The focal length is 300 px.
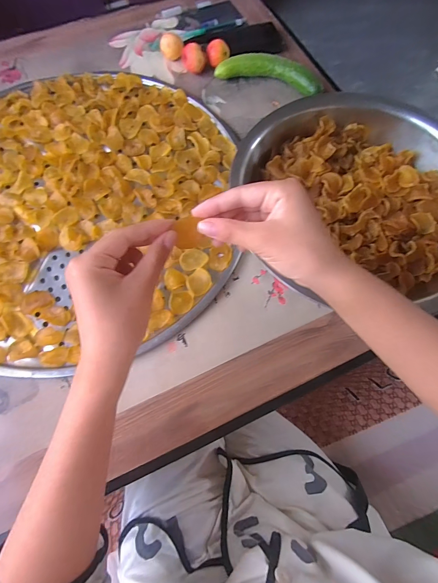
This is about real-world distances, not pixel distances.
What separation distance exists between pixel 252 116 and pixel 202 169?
15.3cm

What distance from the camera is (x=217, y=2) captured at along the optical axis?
618mm

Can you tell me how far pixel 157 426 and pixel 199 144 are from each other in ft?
1.348

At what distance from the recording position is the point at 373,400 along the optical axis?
57.2 cm

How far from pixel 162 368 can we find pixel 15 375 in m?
0.174

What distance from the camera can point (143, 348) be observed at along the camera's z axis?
367 millimetres

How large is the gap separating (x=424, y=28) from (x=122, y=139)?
211.0cm

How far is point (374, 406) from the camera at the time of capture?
1.857ft

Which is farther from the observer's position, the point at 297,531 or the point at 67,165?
the point at 67,165

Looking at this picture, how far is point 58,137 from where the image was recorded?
0.480 m

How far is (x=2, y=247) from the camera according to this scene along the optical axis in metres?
0.413

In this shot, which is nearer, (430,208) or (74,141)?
(430,208)

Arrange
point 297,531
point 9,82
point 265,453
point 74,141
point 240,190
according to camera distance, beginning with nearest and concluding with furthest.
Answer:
1. point 240,190
2. point 297,531
3. point 265,453
4. point 74,141
5. point 9,82

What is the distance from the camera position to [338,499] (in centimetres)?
39.1

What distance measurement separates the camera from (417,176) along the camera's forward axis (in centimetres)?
38.7

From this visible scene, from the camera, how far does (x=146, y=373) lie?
1.185 feet

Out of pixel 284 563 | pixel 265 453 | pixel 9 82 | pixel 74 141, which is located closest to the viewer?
pixel 284 563

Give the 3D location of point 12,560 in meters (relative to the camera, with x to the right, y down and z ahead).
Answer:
(-0.148, 0.193, 0.217)

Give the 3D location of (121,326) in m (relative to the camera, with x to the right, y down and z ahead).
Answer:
(-0.069, 0.025, 0.215)

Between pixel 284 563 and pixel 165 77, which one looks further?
pixel 165 77

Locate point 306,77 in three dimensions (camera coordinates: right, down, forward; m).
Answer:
(0.146, -0.355, 0.501)

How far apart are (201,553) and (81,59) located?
806mm

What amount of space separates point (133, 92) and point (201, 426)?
1.771 feet
